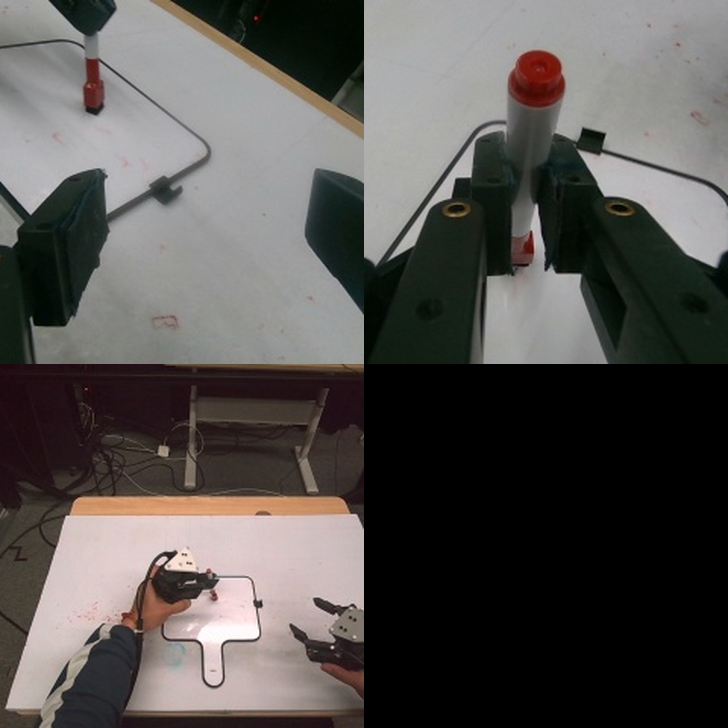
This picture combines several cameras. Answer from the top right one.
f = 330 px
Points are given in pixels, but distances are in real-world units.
range point (657, 50) to point (675, 148): 12.4 centimetres
front-most of point (716, 19), point (724, 72): point (724, 72)
nearer of point (675, 148) and point (657, 50): point (675, 148)
camera-to-point (686, 73) distance: 29.0 centimetres
camera-to-point (440, 52) distance: 27.9 centimetres
distance from camera to point (502, 96): 24.7 centimetres
